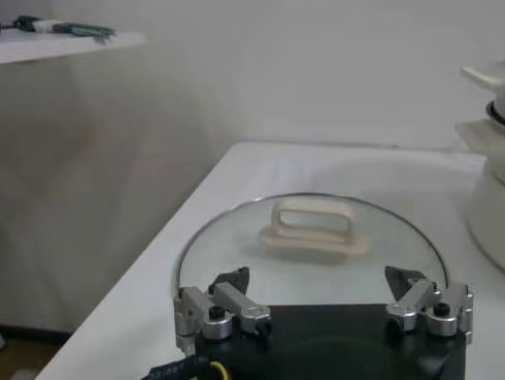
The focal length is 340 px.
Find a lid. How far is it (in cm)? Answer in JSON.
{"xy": [316, 243], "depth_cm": 35.1}
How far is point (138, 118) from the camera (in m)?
0.716
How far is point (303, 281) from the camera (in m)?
0.340
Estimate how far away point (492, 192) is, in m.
0.356
